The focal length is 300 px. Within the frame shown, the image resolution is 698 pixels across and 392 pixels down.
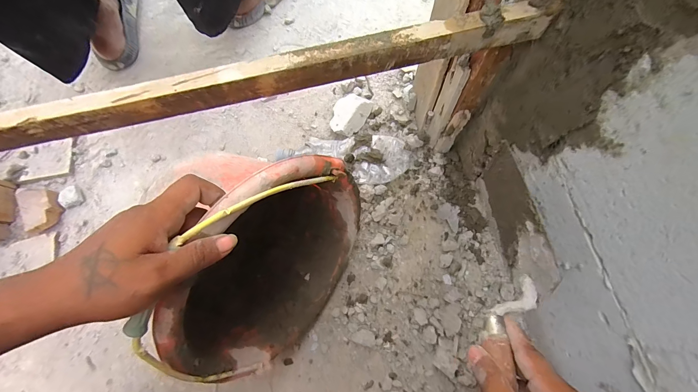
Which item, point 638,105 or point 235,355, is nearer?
point 638,105

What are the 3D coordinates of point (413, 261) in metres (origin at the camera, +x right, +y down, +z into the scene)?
(0.110, 0.113, 0.522)

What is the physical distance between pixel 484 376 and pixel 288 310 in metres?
0.297

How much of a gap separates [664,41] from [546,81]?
0.108 meters

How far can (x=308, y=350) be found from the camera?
1.583 ft

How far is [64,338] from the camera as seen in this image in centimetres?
50.9

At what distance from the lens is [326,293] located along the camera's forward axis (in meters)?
0.487

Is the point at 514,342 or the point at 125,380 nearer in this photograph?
the point at 514,342

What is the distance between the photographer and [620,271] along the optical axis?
28.1 cm

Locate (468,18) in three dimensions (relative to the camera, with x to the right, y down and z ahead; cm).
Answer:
(10.8, -16.1, 27.5)

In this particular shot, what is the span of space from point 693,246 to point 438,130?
0.343 m

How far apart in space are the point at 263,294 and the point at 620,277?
17.36 inches

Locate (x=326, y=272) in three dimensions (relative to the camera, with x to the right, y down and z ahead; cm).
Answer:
(-3.6, 12.5, 49.4)

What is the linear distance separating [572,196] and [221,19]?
24.02 inches

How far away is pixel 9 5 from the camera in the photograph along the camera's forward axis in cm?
45.8

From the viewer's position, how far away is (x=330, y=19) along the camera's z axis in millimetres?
692

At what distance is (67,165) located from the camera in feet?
1.962

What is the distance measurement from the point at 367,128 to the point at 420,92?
0.119 meters

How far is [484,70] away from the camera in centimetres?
36.9

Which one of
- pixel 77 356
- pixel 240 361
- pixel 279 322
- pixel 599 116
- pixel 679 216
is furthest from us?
pixel 77 356

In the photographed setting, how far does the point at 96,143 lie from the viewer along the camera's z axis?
61.9 cm

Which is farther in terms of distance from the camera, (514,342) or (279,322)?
(279,322)

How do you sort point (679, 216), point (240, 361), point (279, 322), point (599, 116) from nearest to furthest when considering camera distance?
point (679, 216) < point (599, 116) < point (240, 361) < point (279, 322)
